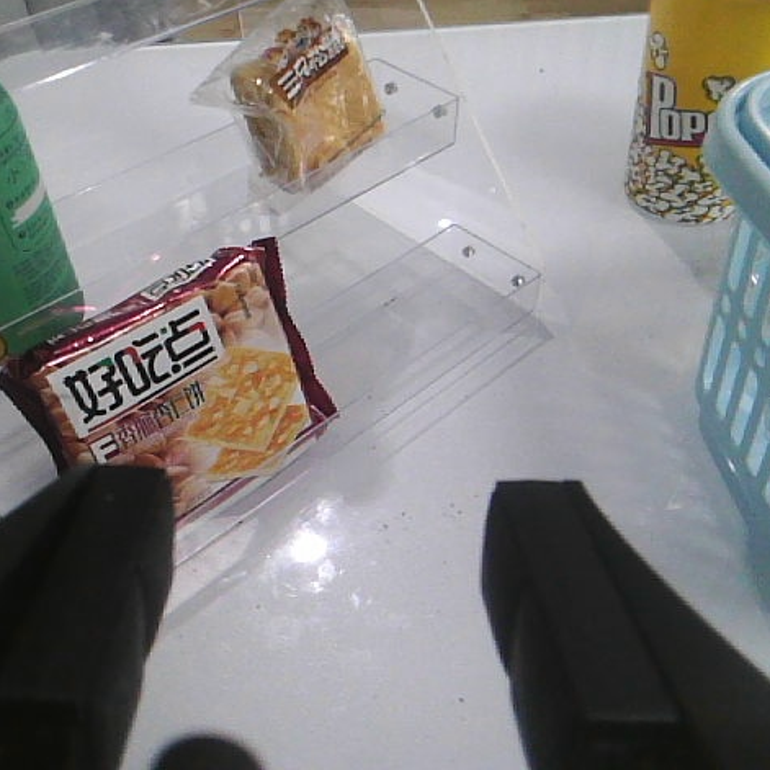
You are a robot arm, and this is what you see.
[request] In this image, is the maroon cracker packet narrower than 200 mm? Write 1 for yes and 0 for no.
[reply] 1
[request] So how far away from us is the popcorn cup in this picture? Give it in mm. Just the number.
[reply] 491
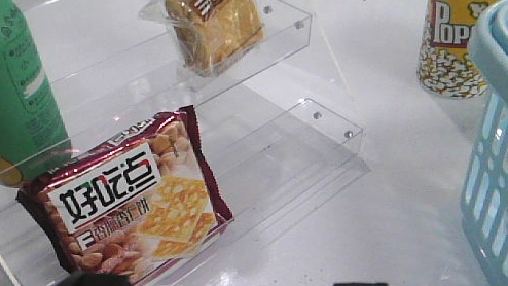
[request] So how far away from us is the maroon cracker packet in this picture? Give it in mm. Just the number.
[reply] 381
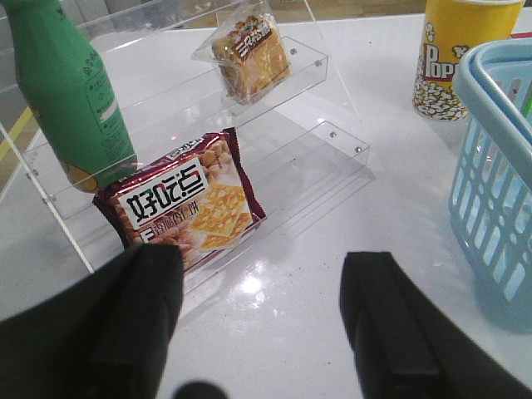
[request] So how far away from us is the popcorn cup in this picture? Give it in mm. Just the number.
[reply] 491
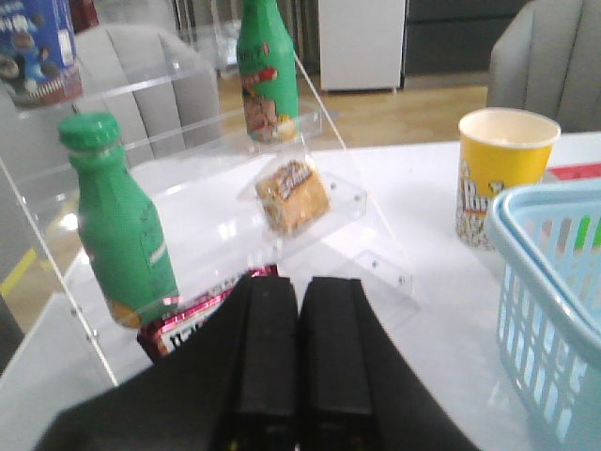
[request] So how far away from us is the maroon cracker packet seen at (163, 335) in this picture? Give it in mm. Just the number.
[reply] 398
